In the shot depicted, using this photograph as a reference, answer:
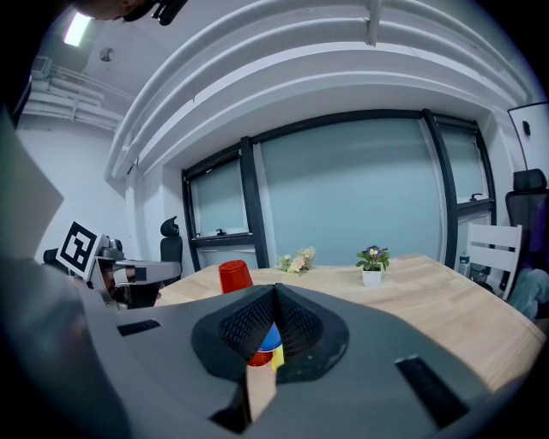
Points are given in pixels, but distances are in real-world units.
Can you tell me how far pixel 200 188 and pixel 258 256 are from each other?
1047 millimetres

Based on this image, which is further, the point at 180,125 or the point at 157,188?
the point at 157,188

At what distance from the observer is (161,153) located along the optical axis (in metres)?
1.114

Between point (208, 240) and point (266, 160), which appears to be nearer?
point (266, 160)

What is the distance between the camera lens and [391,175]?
30.23 inches

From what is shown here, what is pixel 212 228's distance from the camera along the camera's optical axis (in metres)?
1.336

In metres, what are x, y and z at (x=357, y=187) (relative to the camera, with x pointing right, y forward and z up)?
(0.619, 0.869, 0.250)

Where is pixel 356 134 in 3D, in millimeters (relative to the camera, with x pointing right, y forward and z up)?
(649, 825, 692)

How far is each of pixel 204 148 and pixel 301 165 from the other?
926mm

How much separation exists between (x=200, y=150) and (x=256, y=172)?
617 mm

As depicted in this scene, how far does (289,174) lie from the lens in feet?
3.391

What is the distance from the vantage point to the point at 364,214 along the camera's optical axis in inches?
34.03

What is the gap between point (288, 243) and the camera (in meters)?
1.080

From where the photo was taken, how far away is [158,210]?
1.146 meters

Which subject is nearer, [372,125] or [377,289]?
[377,289]

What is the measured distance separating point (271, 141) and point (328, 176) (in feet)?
1.945

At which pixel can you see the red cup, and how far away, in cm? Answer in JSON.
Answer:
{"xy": [235, 277], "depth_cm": 19.9}

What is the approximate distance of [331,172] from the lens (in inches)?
36.37
